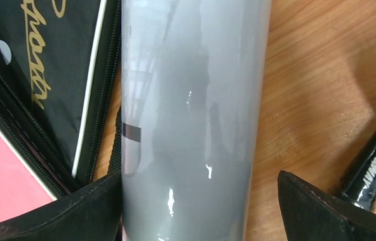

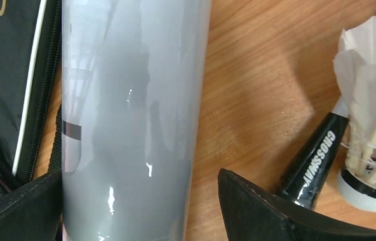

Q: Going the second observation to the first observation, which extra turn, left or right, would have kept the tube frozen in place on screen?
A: right
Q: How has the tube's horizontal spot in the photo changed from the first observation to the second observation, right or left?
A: left
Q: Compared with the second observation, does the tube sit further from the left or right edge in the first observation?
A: left
